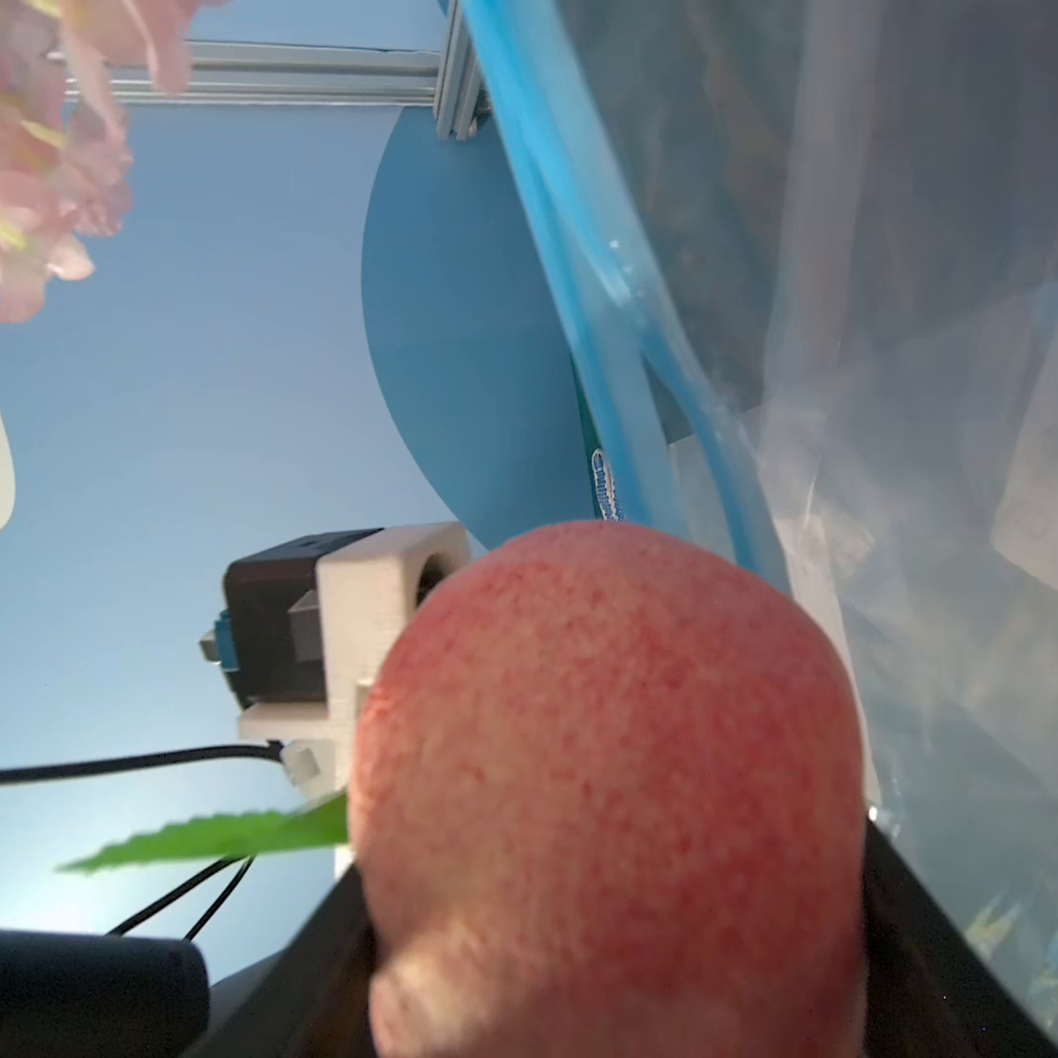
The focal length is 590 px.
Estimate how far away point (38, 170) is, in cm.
16.8
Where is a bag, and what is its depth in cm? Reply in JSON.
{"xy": [992, 367], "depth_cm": 20.2}
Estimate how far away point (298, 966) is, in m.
0.07
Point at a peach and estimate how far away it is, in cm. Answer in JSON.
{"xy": [607, 778], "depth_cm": 6.9}
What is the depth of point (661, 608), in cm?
7.5
